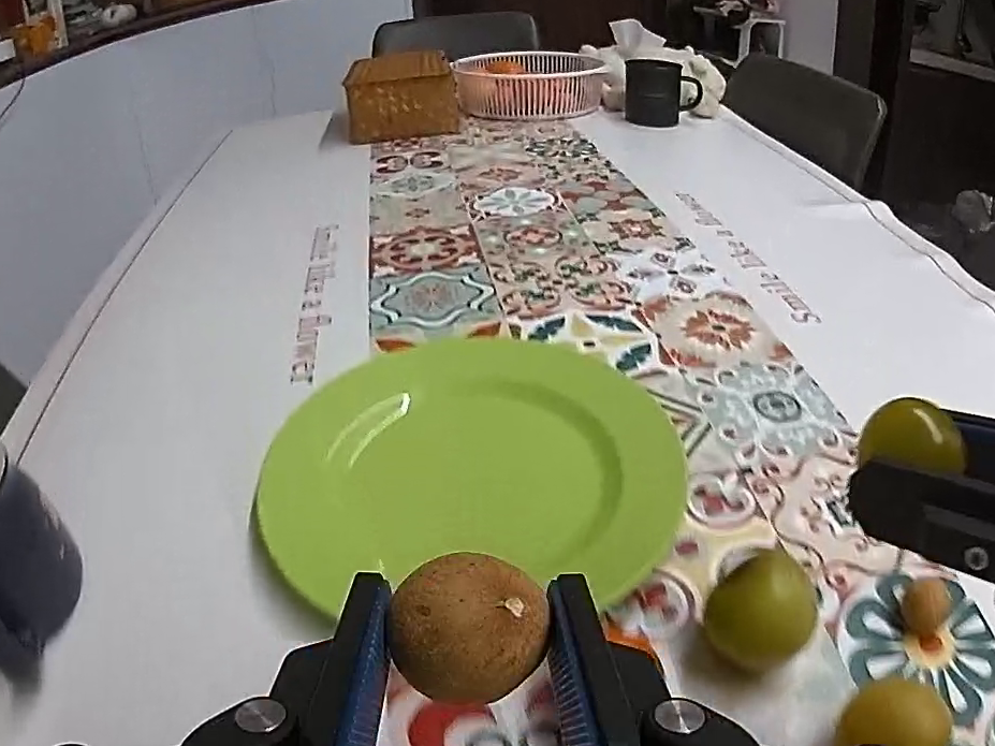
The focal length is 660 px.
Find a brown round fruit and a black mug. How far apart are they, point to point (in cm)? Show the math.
Brown round fruit: pixel (470, 625), depth ≈ 9.3 cm
Black mug: pixel (653, 92), depth ≈ 85.6 cm
Gap in the image plane ≈ 58.6 cm
Depth gap = 85.6 − 9.3 = 76.3 cm
Distance = √(gap in the image plane² + depth gap²) = √(58.6² + 76.3²) = 96.2 cm
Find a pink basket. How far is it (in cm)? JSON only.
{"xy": [529, 82], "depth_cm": 88.6}
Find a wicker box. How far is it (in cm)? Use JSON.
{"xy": [400, 96], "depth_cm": 84.6}
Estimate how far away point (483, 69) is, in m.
1.012
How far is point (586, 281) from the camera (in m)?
0.515
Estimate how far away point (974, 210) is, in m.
1.727
